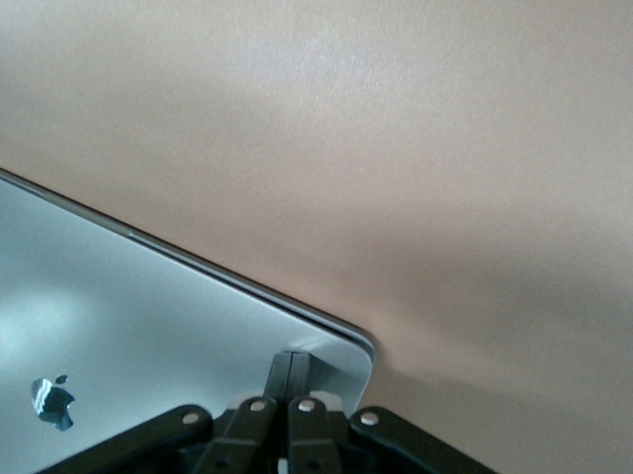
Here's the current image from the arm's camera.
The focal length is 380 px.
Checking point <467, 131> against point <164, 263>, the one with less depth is point <467, 131>.
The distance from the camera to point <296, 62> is 15 cm.
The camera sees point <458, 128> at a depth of 14 cm.
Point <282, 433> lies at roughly 13 cm from the camera.
